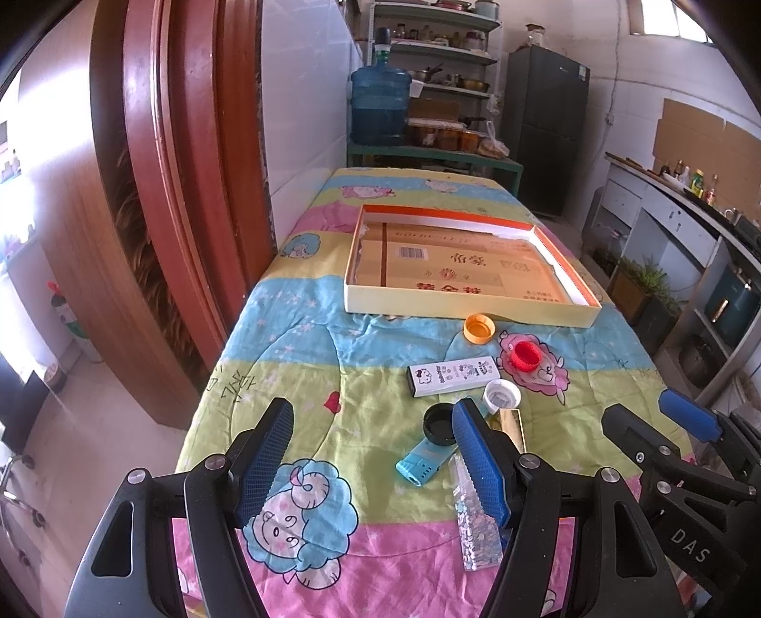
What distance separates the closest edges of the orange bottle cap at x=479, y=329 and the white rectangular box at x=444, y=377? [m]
0.027
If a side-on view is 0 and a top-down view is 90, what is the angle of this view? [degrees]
40
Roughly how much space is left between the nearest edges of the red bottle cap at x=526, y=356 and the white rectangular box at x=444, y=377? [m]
0.022
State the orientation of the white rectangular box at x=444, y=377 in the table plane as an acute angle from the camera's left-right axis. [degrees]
9
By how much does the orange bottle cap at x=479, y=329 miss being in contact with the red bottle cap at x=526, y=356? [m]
0.024
